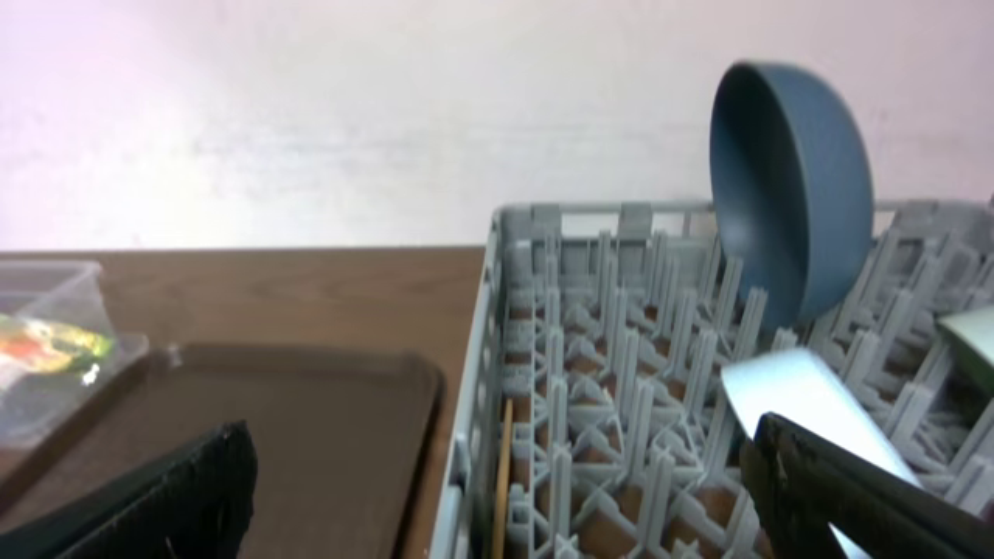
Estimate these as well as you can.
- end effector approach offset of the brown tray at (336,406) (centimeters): 27.1
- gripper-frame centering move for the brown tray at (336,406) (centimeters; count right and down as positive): (-13.5, 20.6)
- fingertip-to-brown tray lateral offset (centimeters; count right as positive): -13.5
